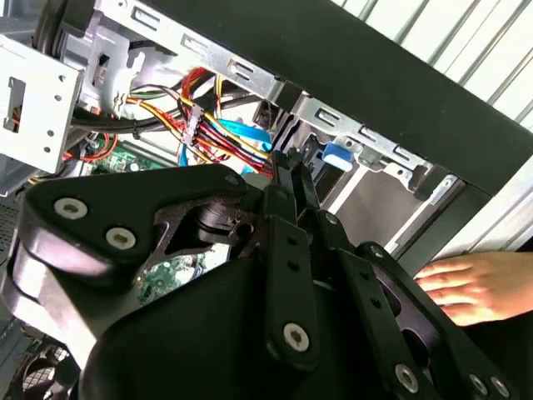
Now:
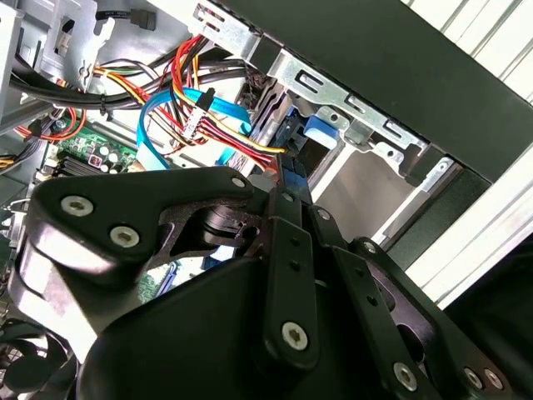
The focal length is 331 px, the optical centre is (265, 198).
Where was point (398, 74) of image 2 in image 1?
[405, 108]
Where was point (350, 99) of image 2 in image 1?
[363, 130]
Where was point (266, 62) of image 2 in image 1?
[289, 102]
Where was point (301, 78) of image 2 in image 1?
[320, 115]
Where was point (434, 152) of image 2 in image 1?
[439, 171]
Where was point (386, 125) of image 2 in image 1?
[396, 150]
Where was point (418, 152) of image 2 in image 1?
[425, 172]
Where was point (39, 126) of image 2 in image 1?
[78, 149]
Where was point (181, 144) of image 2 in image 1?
[203, 160]
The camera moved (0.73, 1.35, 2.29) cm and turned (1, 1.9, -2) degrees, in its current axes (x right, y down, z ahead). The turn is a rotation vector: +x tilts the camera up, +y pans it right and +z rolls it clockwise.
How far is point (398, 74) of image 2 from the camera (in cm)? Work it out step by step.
In image 1: (405, 108)
Lens distortion: small
Without the rotation = (405, 108) rotated by (-1, -1.9, 2) degrees = (395, 120)
Shift in y = 120 − 74 = 46 px
Pixels from centre = 120 − 198 = -78 px
Depth = (focal length × move down − pixels from centre × move ahead) ÷ shift = (331 × 1.35 − (-78) × 2.29) ÷ 46 = (446.85 − (-178.62)) ÷ 46 = 625.47 ÷ 46 = 13.6 cm
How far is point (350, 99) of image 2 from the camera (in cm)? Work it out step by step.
In image 1: (363, 130)
Lens distortion: small
Without the rotation = (363, 130) rotated by (-1, -1.9, 2) degrees = (353, 140)
Shift in y = 140 − 99 = 41 px
Pixels from centre = 140 − 198 = -58 px
Depth = (focal length × move down − pixels from centre × move ahead) ÷ shift = (331 × 1.35 − (-58) × 2.29) ÷ 41 = (446.85 − (-132.82)) ÷ 41 = 579.67 ÷ 41 = 14.1 cm
